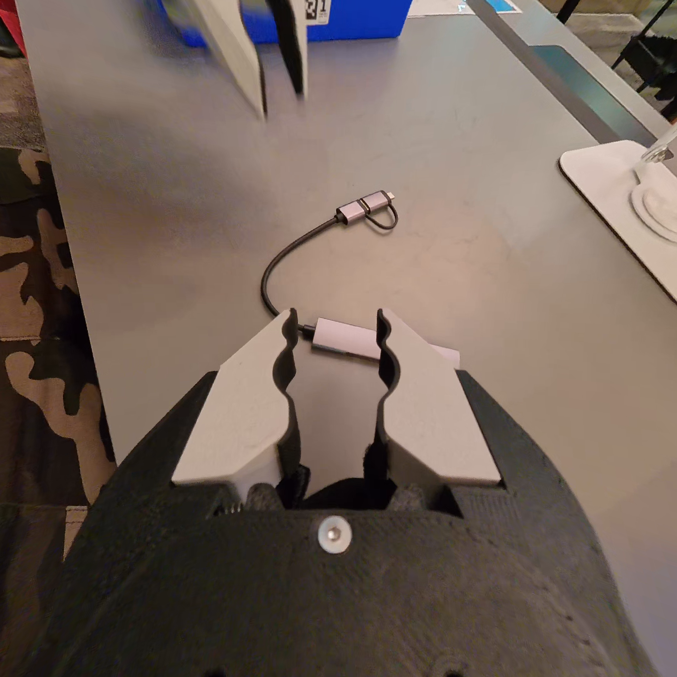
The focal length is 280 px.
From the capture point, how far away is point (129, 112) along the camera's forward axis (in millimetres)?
241

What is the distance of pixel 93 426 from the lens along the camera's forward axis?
0.645 feet

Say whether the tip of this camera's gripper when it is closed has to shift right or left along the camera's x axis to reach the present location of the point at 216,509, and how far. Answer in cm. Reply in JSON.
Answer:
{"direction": "left", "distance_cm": 2.5}

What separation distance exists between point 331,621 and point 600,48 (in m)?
3.848

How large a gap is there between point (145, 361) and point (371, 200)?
0.211 meters

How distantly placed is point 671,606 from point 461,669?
0.860 ft

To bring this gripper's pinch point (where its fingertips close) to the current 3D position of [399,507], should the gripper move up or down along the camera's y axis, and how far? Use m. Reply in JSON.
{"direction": "down", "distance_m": 0.048}

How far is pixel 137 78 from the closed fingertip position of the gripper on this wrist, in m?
0.305

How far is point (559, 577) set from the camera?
48mm

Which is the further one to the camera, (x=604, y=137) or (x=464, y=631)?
(x=604, y=137)

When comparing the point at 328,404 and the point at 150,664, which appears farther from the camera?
the point at 328,404

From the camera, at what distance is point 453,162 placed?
297 millimetres

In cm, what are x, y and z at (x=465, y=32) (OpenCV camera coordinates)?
(18.3, -44.3, 41.1)

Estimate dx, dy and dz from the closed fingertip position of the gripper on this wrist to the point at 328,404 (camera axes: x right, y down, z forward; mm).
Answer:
(-6, 57, 30)

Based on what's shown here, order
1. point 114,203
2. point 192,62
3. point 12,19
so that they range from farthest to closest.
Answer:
point 12,19
point 192,62
point 114,203

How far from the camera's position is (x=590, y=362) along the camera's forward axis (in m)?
0.233

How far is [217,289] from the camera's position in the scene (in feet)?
0.648

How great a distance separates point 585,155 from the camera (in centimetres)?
34.1

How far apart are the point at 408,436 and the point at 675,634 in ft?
0.837

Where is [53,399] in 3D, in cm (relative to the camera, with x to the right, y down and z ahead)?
(-19.2, 4.1, 19.2)

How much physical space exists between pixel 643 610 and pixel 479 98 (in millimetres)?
496

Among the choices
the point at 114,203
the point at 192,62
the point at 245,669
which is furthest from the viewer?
the point at 192,62

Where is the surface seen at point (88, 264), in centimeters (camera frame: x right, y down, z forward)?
(-16.5, -4.8, 18.7)

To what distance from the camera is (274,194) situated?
23.8 cm

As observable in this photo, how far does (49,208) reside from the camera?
0.771 feet

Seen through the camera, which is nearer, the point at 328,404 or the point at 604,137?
the point at 328,404

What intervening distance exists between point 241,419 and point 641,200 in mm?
473
